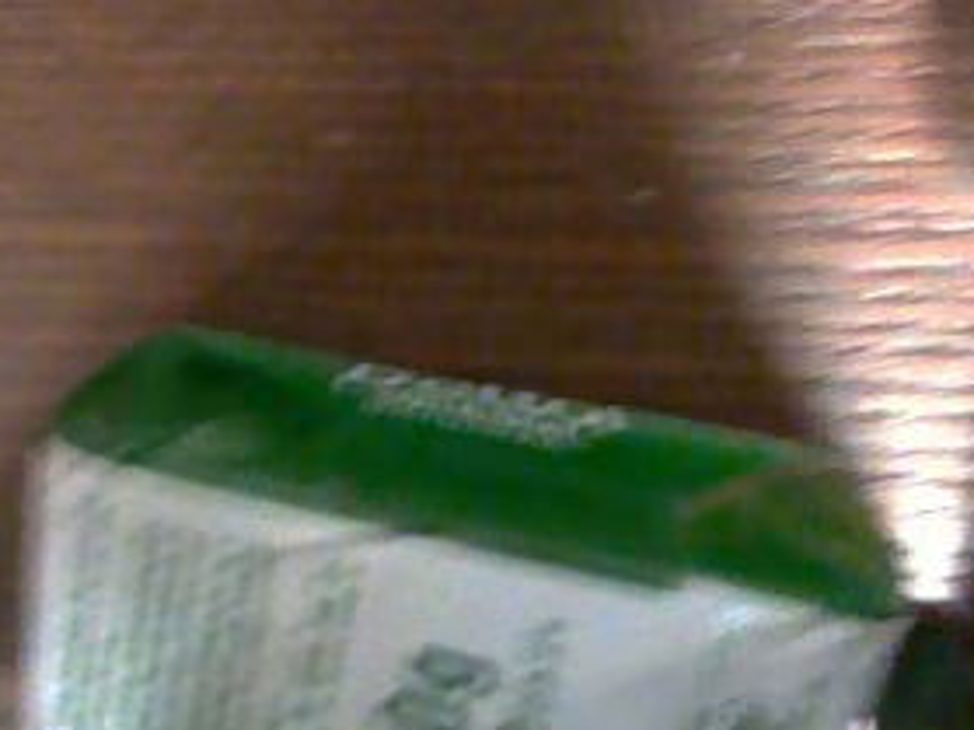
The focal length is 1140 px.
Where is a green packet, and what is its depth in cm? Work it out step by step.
Location: (462, 630)
Opposite edges: (25, 608), (901, 633)
Size in pixels = √((901 − 25)² + (633 − 608)²) = 876 px
True size ≈ 5.4 cm
Depth = focal length × true size ÷ size in pixels = 1140 × 5.4 ÷ 876 = 7.0 cm
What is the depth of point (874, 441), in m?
0.094
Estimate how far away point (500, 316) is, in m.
0.093
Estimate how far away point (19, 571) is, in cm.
10.1
